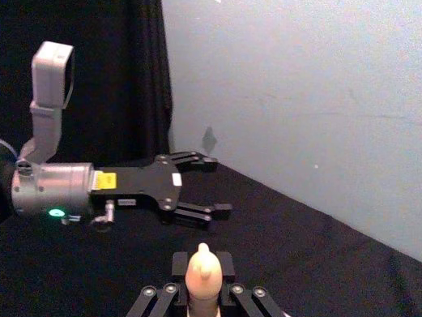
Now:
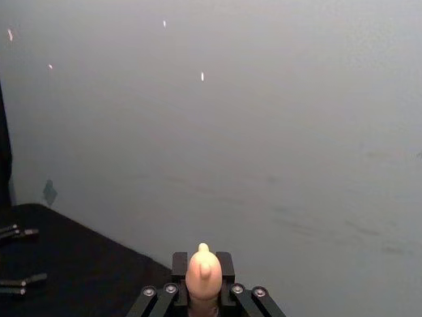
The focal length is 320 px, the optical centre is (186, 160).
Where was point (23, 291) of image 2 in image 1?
[207, 218]
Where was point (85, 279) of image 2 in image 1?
[254, 226]
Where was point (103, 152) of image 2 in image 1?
[274, 89]
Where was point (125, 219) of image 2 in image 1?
[296, 167]
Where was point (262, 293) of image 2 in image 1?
on the gripper
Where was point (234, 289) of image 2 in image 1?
on the gripper
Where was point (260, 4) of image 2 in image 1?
out of view
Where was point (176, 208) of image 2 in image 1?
[374, 153]
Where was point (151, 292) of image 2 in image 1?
on the gripper
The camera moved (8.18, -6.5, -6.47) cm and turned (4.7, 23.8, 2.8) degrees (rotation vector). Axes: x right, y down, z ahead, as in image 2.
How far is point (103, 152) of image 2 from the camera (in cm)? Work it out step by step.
Match in image 1: (274, 89)
Lens distortion: small
Without the rotation = (274, 89) rotated by (-4.7, -23.8, -2.8) degrees = (136, 117)
Disparity in y = 117 − 152 = -35 px
Pixels from centre = 117 − 160 = -43 px
Depth = (focal length × move down − pixels from centre × move ahead) ÷ disparity = (320 × (-6.5) − (-43) × (-6.47)) ÷ (-35) = (-2080 − 278.21) ÷ (-35) = -2358.21 ÷ (-35) = 67.4 cm
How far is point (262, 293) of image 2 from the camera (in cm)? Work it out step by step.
Match in image 1: it moves with the camera, so can't triangulate
Estimated depth ≈ 13.2 cm
